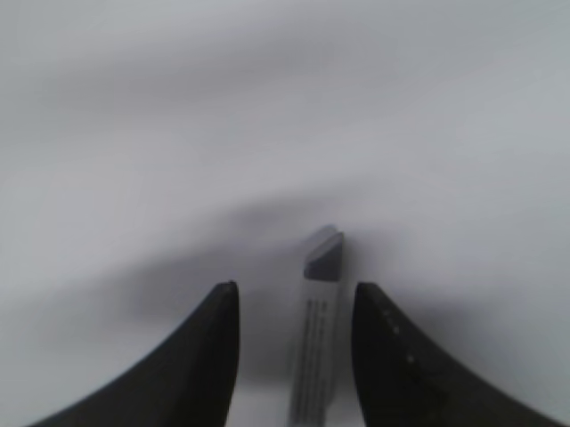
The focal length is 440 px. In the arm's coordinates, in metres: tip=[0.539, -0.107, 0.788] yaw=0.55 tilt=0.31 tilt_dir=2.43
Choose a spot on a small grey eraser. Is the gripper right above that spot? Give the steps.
Small grey eraser: at (320, 338)
Spot straight below the gripper: (293, 311)
Offset right in the image ≈ 0.007 m
Offset up in the image ≈ -0.006 m
Image right, in the arm's axes = (cos(yaw), sin(yaw)) = (cos(0.55), sin(0.55)) = (0.853, 0.523)
Image up, in the arm's axes = (-sin(yaw), cos(yaw)) = (-0.523, 0.853)
Move = offset right × image right + offset up × image up = 0.007 × (0.853, 0.523) + (-0.006) × (-0.523, 0.853) = (0.009, -0.001) m
Target = tip + move = (0.539, -0.107) + (0.009, -0.001) = (0.548, -0.108) m
Distance to move = √(0.009² + (-0.001)²) = 0.009 m
Lined up (within 0.02 m)? 0.009 < 0.02, so yes
